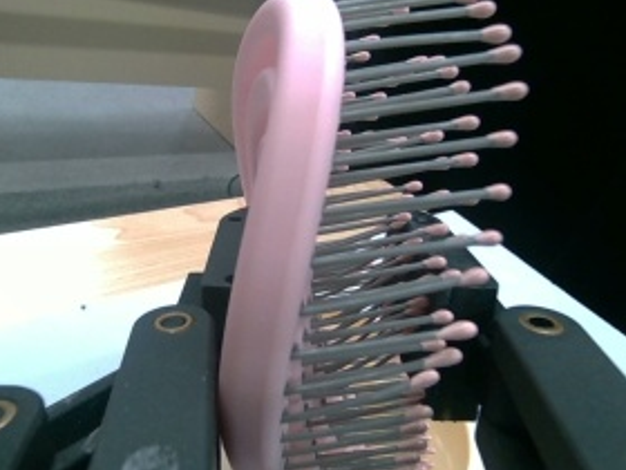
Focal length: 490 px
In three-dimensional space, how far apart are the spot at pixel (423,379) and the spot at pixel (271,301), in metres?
0.032m

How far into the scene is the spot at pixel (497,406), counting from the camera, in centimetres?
8.0cm

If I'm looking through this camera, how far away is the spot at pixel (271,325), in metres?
0.065m

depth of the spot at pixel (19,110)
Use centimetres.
171.7cm

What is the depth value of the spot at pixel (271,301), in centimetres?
6.4cm

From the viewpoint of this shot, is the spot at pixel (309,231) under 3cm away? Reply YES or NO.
NO

